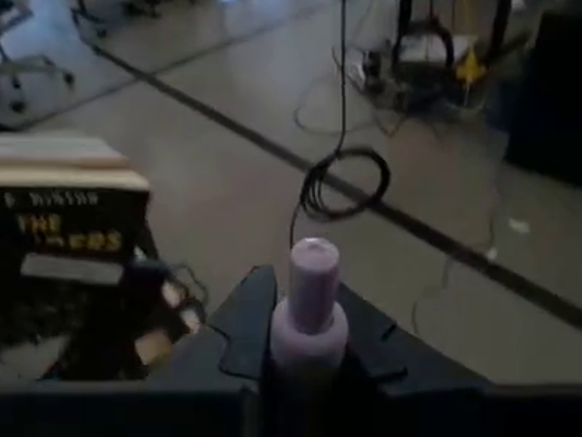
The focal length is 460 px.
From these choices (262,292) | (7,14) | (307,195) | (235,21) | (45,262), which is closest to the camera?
(262,292)

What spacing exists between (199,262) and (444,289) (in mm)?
756

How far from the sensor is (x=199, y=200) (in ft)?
5.725

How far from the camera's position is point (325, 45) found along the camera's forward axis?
2767 millimetres

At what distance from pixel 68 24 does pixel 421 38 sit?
8.519 feet

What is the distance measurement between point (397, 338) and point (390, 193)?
1.716m

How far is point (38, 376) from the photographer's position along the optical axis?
0.296 metres

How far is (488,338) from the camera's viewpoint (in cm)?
129.3

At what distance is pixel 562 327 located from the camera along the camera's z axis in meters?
1.319

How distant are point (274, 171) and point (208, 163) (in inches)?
11.47

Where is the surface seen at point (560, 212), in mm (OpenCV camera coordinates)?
(896, -21, 1644)

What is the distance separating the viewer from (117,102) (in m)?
2.366

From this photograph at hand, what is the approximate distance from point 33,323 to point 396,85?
7.266 feet

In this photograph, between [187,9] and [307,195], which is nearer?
[307,195]

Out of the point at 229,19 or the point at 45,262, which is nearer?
the point at 45,262

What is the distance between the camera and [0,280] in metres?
0.242

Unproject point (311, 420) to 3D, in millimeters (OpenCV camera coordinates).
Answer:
(3, 32, 75)

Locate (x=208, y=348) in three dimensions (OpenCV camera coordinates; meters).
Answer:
(-0.012, 0.019, 0.065)

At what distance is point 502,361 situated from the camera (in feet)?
4.081

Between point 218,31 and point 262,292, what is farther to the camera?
point 218,31

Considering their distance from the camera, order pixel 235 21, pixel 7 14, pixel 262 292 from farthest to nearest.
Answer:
pixel 235 21 > pixel 7 14 > pixel 262 292

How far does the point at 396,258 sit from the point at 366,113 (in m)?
0.910

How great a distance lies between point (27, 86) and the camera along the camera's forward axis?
98.82 inches
